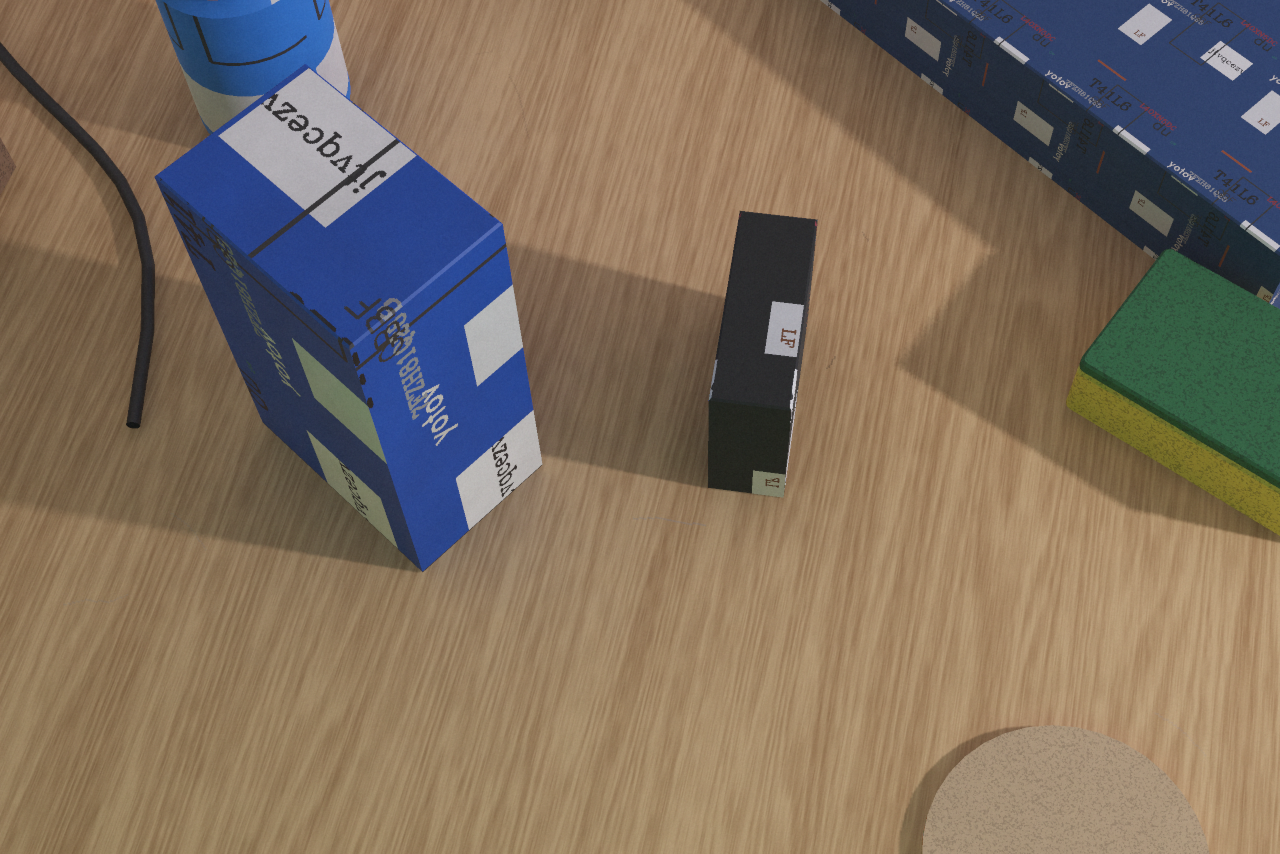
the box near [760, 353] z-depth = 618 millimetres.
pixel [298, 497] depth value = 672 millimetres.
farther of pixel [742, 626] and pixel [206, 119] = Pixel [206, 119].
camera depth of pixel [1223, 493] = 654 millimetres.
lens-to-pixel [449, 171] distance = 746 millimetres.
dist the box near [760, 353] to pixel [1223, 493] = 185 millimetres.
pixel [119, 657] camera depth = 643 millimetres.
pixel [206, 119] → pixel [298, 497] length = 177 millimetres.
